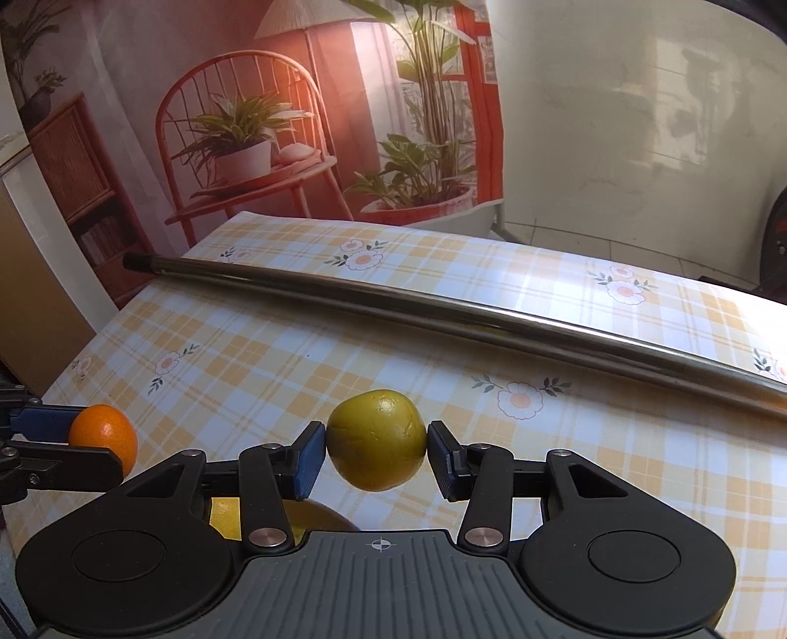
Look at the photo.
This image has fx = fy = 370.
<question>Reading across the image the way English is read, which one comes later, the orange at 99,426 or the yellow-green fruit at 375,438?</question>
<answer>the yellow-green fruit</answer>
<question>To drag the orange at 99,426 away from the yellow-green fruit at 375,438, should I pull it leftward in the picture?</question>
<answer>yes</answer>
